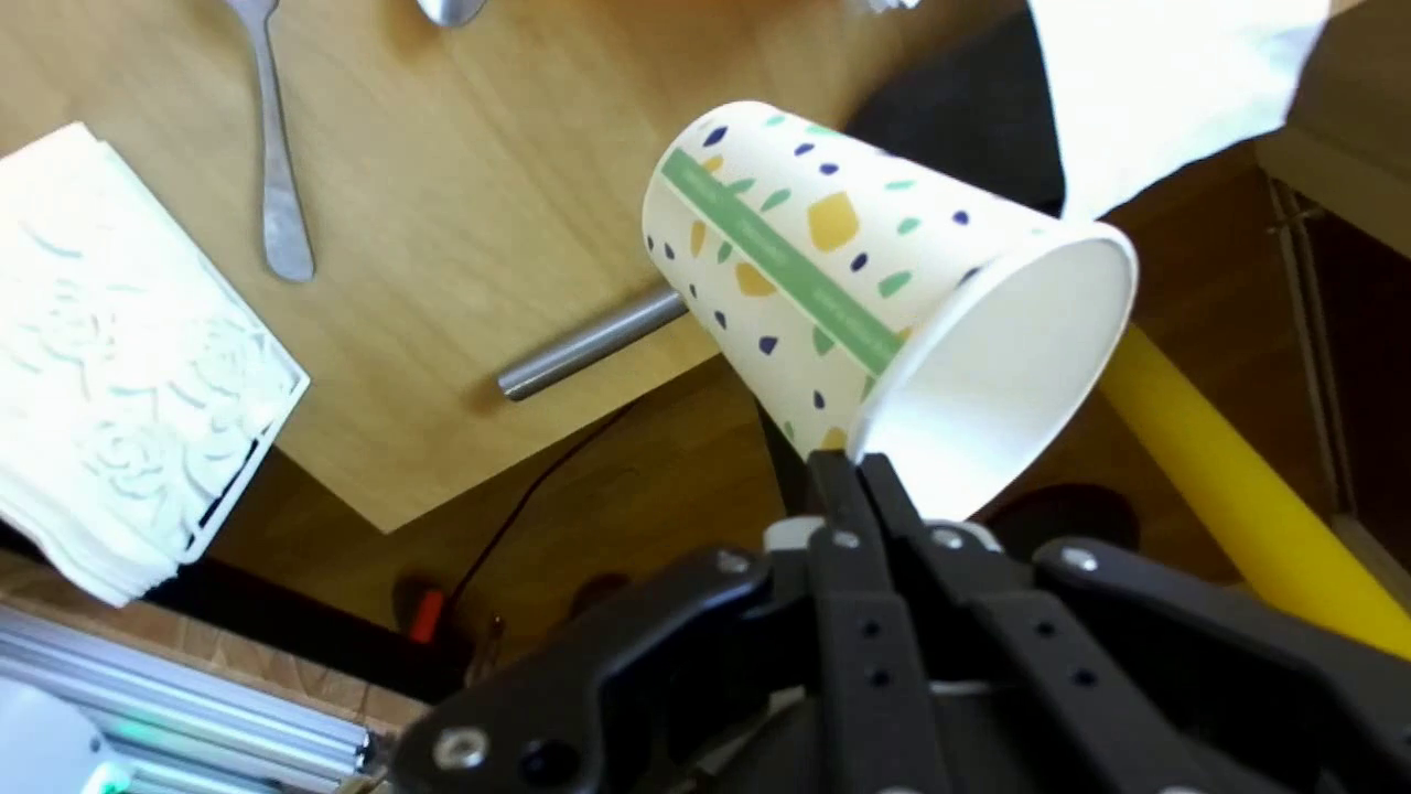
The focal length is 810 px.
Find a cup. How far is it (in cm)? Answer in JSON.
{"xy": [913, 310], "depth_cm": 15.0}
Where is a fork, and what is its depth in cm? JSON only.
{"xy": [287, 235], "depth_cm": 42.1}
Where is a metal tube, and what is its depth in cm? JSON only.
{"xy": [624, 326], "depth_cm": 44.0}
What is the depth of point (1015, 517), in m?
1.62
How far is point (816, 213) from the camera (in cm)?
17.8
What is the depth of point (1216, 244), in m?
1.30
